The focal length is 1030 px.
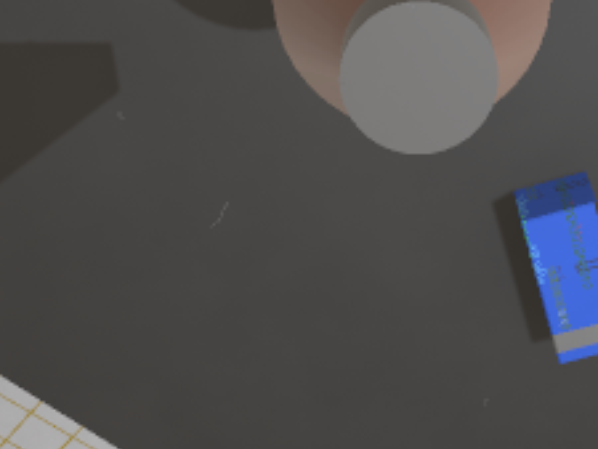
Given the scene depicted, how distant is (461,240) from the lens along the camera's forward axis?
0.40 metres

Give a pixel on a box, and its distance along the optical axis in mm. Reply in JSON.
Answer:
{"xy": [572, 267], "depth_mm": 373}

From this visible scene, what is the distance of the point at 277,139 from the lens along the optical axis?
0.39 m

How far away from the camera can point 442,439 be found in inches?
17.70

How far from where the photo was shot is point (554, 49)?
36.2cm

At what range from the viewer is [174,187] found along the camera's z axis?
0.40 metres
